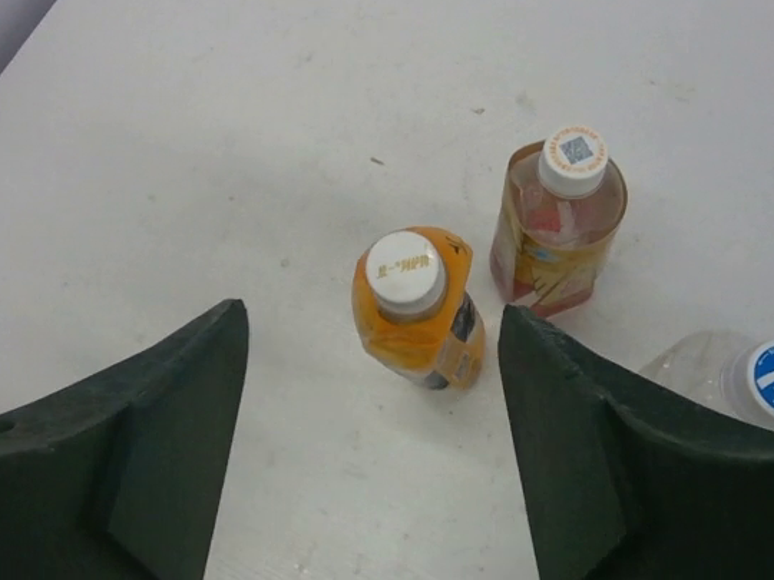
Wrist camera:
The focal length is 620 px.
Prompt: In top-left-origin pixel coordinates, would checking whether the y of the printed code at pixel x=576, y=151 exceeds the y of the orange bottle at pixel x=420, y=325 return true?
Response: no

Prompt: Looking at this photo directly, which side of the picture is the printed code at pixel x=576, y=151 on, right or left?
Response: right

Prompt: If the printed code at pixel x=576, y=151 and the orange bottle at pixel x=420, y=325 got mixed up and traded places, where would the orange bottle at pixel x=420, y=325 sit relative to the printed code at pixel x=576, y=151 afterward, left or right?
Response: right

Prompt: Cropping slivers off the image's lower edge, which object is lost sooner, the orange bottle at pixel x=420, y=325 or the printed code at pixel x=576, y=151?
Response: the orange bottle

